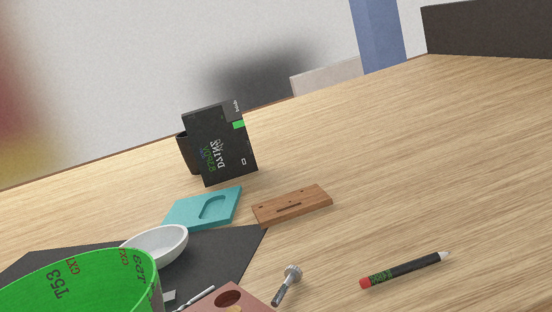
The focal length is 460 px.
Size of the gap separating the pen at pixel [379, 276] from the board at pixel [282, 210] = 18.8 centimeters
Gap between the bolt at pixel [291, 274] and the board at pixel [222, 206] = 18.9 centimeters
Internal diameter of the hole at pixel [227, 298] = 2.8 centimeters
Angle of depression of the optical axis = 17 deg
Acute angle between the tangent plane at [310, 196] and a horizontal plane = 0 deg
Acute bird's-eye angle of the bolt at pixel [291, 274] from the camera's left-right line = 65 deg
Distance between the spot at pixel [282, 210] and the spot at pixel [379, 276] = 22.3 centimeters
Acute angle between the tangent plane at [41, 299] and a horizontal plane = 80 deg
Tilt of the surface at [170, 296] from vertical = 88 deg
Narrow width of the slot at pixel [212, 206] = 3.4 centimeters
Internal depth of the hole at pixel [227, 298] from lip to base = 1.2 centimeters
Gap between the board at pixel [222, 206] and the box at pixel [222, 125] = 5.6 centimeters
